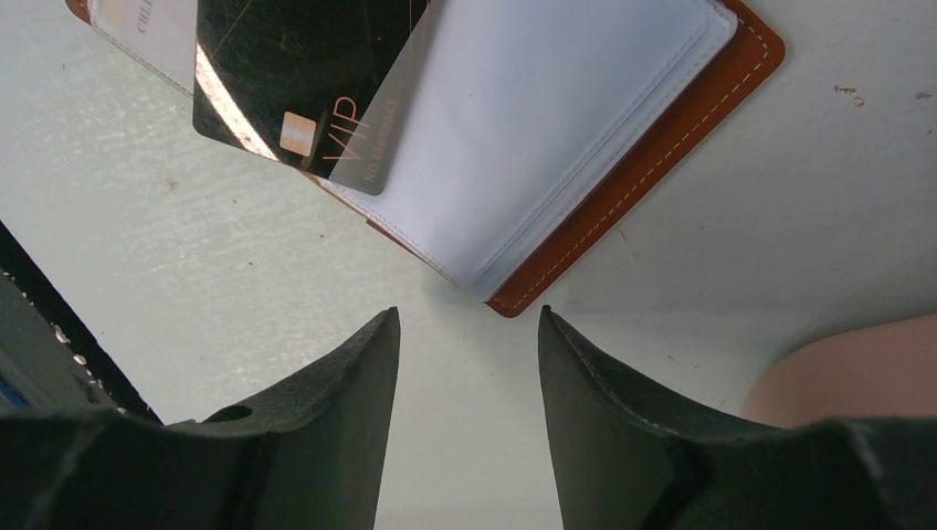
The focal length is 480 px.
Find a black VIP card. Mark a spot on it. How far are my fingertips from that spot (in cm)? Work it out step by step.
Where the fingertips would meet: at (467, 319), depth ~ 14.9 cm
Black VIP card: at (294, 55), depth ~ 11.9 cm
Ahead = object depth - fingertip depth = 11.9 - 14.9 = -3.0 cm
Right of the fingertips ~ -4.3 cm
Down from the fingertips ~ -6.9 cm
Total distance = sqrt(ahead**2 + right**2 + down**2) = sqrt((-3.0)**2 + (-4.3)**2 + (-6.9)**2) = 8.7 cm
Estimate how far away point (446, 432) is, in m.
0.196
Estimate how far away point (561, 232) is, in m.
0.140
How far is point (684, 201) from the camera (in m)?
0.131
